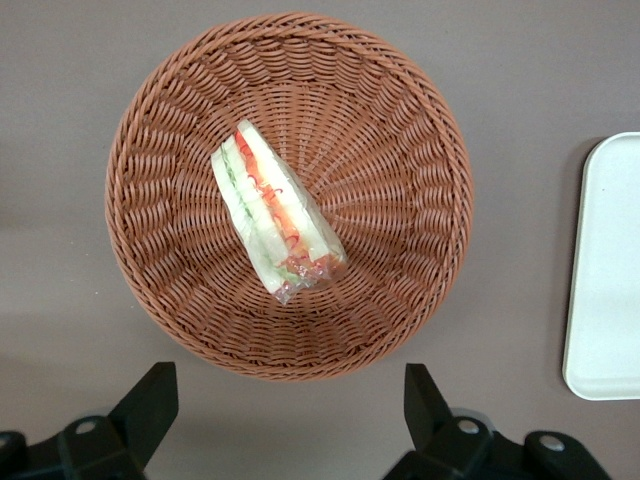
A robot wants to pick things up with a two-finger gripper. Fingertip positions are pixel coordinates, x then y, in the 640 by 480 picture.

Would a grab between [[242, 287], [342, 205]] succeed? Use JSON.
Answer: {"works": true}

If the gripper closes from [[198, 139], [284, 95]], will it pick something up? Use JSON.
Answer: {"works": false, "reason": "slips"}

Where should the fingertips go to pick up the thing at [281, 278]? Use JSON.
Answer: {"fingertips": [[240, 260], [319, 198]]}

